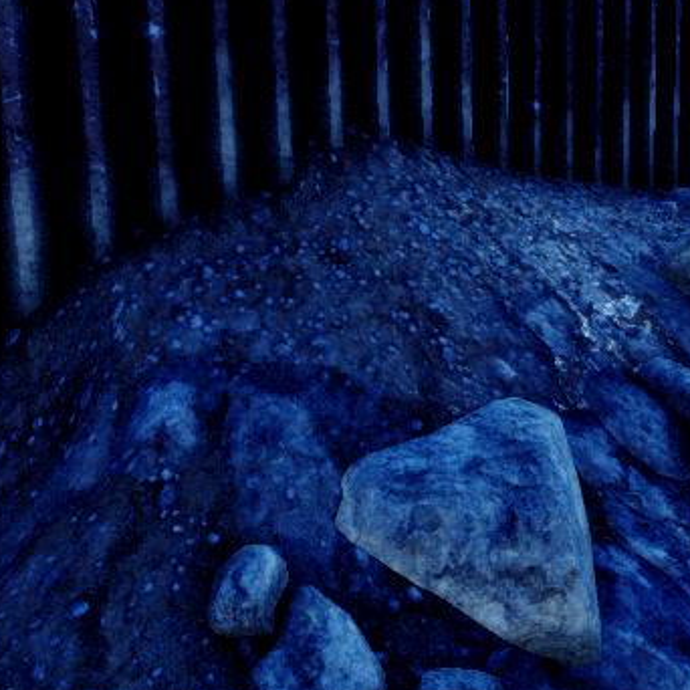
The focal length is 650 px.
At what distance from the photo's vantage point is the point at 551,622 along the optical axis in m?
2.30

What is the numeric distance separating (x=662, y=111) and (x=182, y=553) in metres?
8.09

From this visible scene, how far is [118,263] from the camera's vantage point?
4689mm

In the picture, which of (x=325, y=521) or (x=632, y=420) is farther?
(x=632, y=420)

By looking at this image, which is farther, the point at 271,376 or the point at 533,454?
the point at 271,376

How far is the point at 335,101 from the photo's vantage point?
5737 millimetres

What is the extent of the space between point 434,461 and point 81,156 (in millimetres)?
3537

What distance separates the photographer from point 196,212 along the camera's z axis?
5.15 m

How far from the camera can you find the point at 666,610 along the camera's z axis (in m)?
2.69

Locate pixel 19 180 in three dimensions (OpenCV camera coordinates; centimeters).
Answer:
(-218, -108, 448)

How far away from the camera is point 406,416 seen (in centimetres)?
386

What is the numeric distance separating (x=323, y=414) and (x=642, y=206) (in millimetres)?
5224

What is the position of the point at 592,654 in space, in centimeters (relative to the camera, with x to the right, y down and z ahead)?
(97, 122, 243)

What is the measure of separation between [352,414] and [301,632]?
4.83ft

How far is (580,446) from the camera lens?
3857 mm

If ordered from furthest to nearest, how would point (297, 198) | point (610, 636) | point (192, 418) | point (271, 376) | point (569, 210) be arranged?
point (569, 210) → point (297, 198) → point (271, 376) → point (192, 418) → point (610, 636)

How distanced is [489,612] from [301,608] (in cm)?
80

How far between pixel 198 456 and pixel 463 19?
5.13m

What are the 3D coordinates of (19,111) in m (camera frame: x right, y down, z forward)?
(-2.16, -1.53, 4.48)

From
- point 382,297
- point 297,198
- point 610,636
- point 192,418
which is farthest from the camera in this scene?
point 297,198

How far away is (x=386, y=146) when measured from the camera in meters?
5.94

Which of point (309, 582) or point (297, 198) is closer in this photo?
point (309, 582)

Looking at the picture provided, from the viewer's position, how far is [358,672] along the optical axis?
2.48 metres
